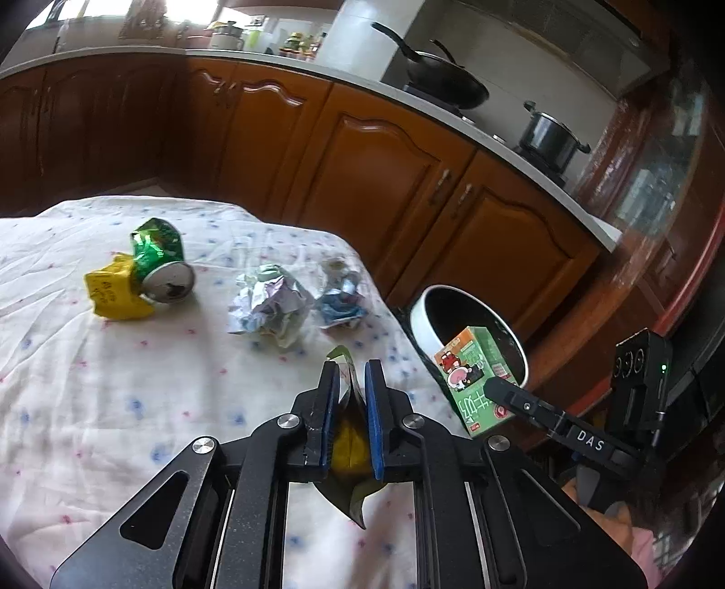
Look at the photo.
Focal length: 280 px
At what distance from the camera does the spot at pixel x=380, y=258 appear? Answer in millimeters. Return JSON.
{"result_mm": 839}
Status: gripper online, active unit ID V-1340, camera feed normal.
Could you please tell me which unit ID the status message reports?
V-1340
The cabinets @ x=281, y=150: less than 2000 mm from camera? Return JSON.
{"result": true}
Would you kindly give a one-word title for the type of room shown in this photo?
Kitchen
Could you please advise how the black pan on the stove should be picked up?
By its long handle
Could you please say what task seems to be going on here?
A gripper seems to be picking up litter from a cloth-covered table.
